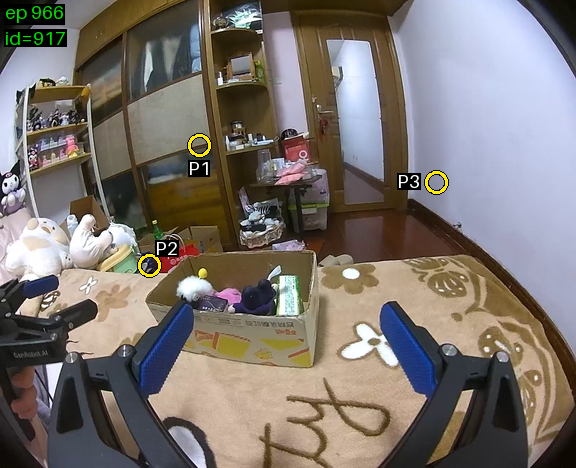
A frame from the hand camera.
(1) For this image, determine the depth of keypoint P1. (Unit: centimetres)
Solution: 123.3cm
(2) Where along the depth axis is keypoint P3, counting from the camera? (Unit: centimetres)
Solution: 145.4cm
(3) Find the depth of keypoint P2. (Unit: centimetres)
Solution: 102.7cm
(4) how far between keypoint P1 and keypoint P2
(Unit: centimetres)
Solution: 78.1cm
